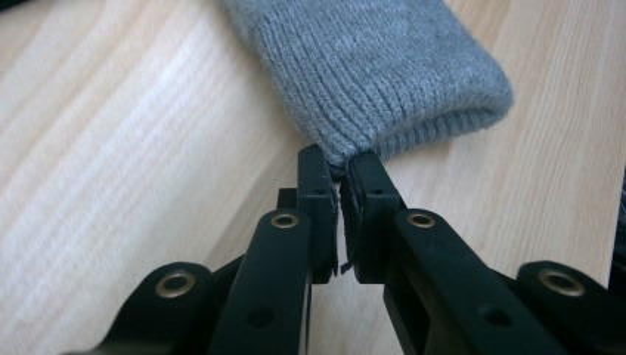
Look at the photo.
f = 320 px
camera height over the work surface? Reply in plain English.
The camera is at 115 mm.
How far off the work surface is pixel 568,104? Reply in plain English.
It's 0 mm up.
